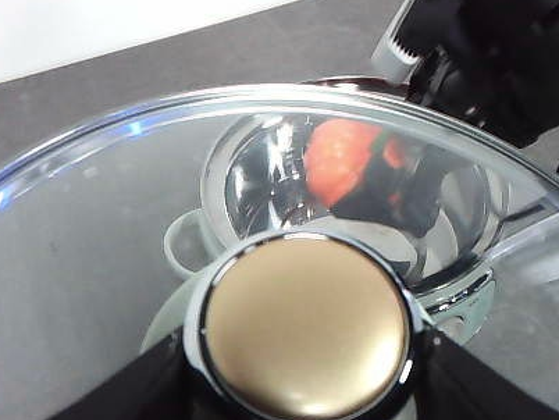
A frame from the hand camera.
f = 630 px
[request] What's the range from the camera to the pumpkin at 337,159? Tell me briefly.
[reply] Maybe 211 mm.
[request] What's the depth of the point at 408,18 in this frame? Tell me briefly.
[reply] Estimated at 351 mm.
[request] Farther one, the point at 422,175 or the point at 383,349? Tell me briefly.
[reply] It's the point at 422,175.
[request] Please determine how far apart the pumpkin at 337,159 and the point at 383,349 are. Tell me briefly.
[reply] Best guess: 113 mm.
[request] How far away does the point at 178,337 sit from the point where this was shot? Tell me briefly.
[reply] That's 120 mm.
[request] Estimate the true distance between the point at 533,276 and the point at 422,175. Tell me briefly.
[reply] About 47 mm.
